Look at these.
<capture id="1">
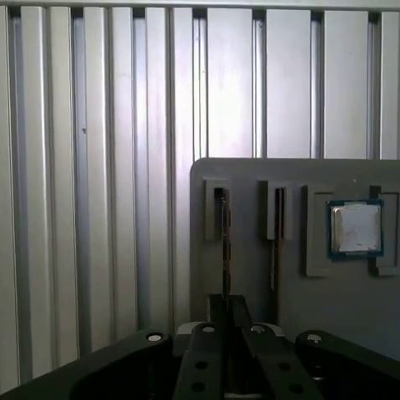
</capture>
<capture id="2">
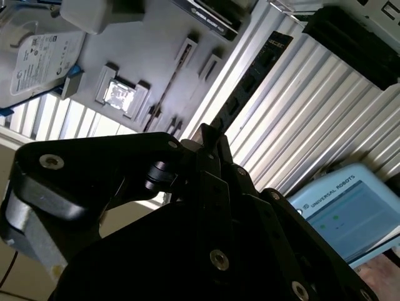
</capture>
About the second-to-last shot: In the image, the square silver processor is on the right.
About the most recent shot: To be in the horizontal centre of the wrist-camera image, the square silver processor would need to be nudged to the right.
